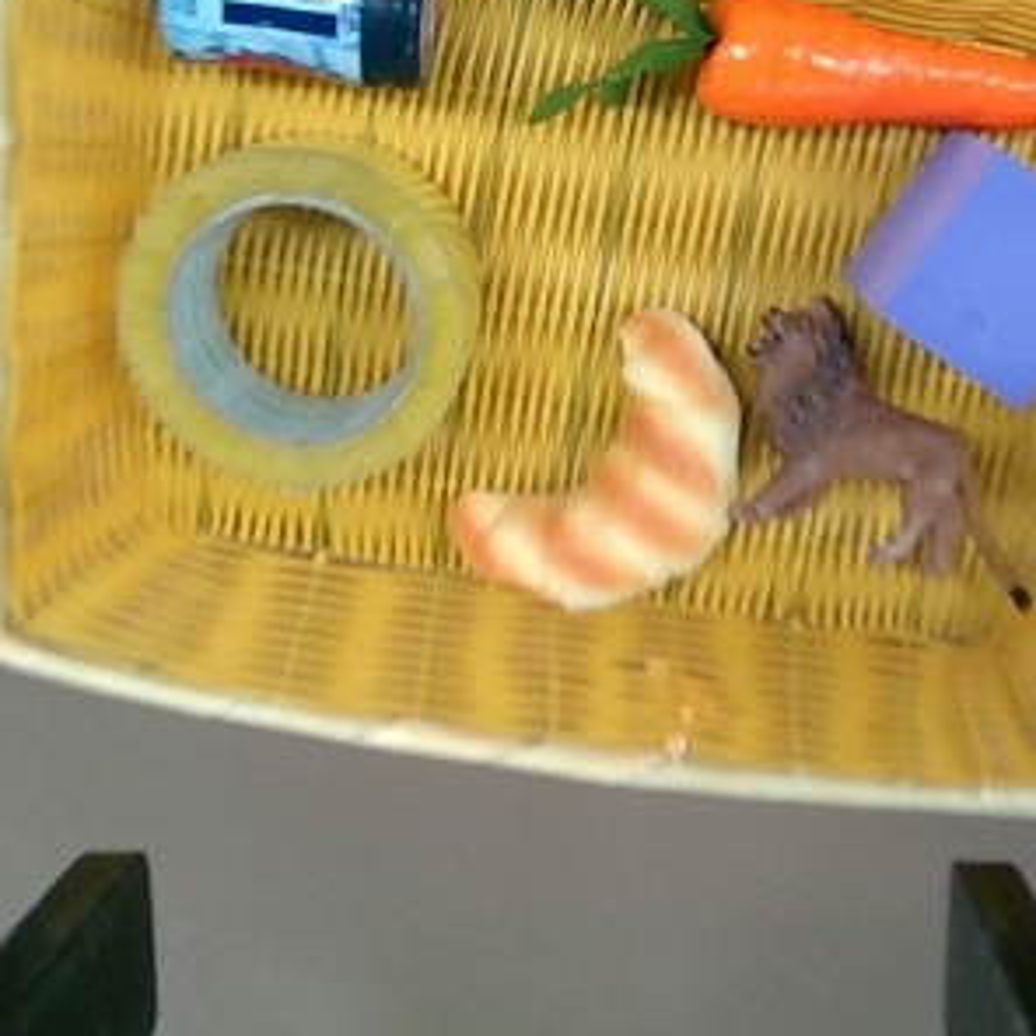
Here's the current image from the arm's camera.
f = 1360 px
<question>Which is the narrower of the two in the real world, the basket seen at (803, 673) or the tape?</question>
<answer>The tape.</answer>
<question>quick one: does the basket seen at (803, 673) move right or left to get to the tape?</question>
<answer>Left.</answer>
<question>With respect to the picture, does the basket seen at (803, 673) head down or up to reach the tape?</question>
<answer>Up.</answer>
